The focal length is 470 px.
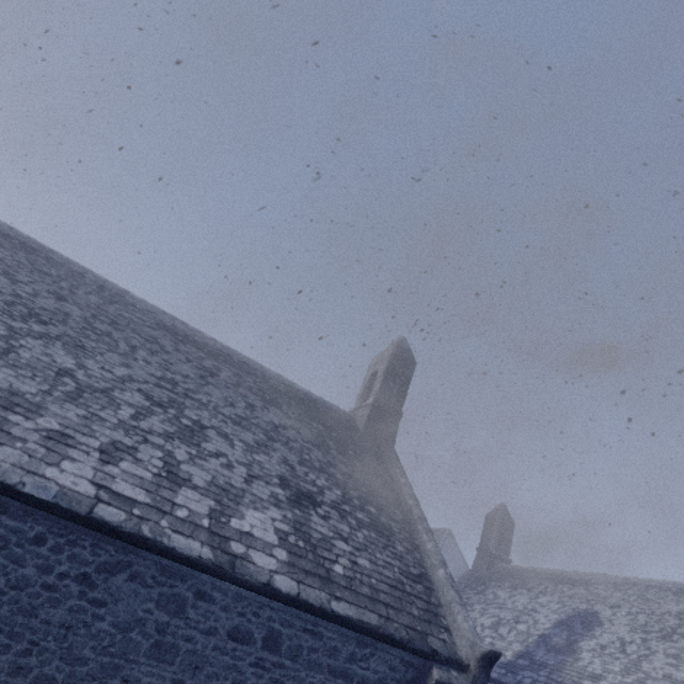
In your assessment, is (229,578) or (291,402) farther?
(291,402)

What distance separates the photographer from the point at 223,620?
23.5ft

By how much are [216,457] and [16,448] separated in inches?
141

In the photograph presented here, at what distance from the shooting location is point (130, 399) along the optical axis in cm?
982

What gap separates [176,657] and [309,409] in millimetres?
8666

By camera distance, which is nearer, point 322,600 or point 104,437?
point 322,600

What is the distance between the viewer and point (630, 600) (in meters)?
19.6

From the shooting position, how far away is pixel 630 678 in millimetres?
14747

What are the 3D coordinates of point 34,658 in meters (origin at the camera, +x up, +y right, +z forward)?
(-4.26, -4.11, 6.06)

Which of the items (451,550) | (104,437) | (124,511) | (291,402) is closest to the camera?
(124,511)

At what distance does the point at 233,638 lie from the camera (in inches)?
281

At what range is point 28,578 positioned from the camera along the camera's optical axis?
634cm

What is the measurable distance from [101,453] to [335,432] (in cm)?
763

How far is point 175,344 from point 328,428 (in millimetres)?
5162

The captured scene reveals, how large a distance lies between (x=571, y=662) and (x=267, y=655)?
15458 mm

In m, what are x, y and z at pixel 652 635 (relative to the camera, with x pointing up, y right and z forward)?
(-11.27, 11.86, 16.64)

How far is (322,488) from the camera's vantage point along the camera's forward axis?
11141 mm

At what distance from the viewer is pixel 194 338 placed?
14.8 metres

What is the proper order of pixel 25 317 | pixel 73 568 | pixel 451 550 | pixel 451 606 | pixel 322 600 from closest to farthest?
1. pixel 73 568
2. pixel 322 600
3. pixel 451 606
4. pixel 25 317
5. pixel 451 550

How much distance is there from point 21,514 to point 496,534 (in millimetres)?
29184

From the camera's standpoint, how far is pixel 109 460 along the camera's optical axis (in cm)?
796

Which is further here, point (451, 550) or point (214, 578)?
point (451, 550)

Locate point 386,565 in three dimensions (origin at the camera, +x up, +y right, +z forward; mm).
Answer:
(-4959, 980, 9878)
